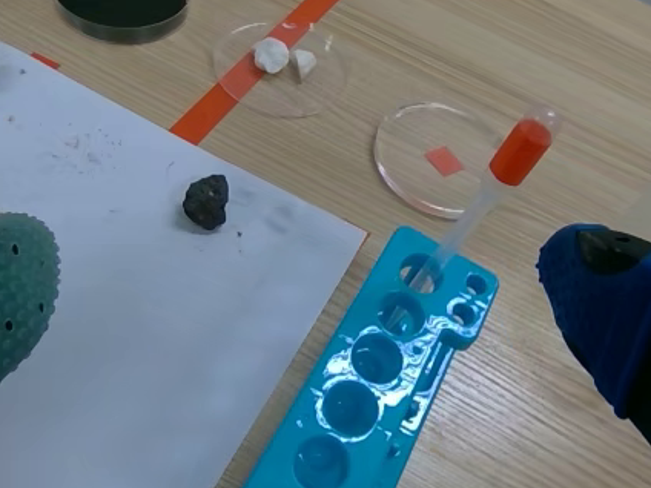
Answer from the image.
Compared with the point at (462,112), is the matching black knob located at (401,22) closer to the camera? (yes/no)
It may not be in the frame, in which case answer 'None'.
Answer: None
